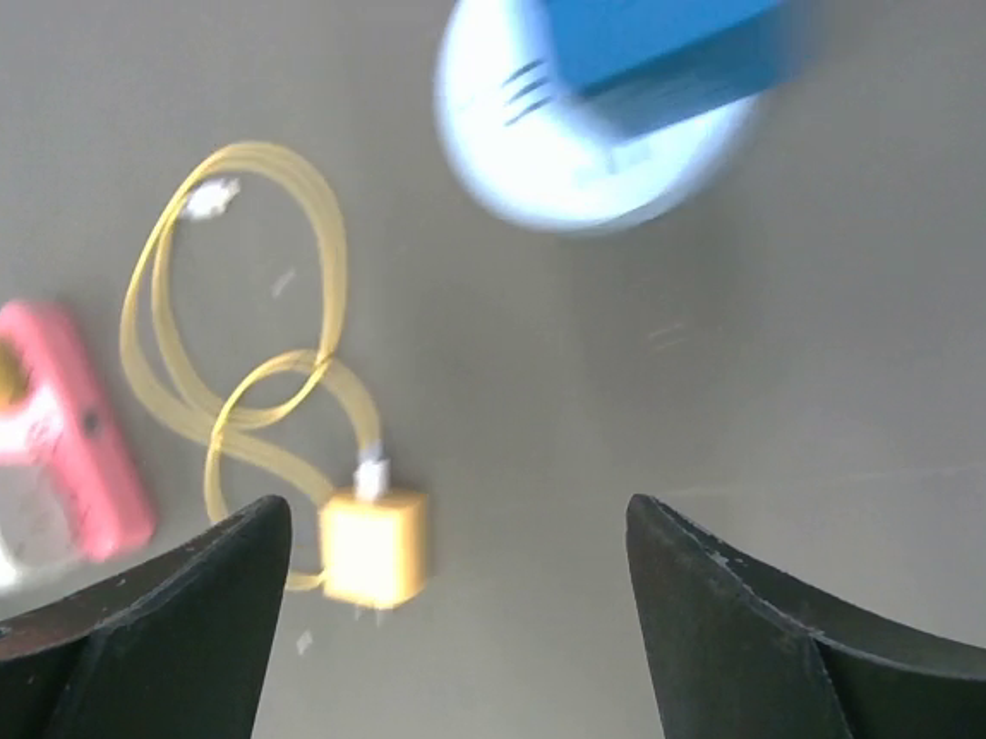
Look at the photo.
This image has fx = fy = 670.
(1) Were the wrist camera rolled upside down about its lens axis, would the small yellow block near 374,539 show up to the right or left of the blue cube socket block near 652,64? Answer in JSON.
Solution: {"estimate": "right"}
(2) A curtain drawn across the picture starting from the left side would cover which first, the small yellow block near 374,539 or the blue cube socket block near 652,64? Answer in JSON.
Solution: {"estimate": "the small yellow block"}
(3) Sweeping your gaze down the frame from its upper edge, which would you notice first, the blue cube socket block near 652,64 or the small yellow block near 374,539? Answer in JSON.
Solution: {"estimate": "the blue cube socket block"}
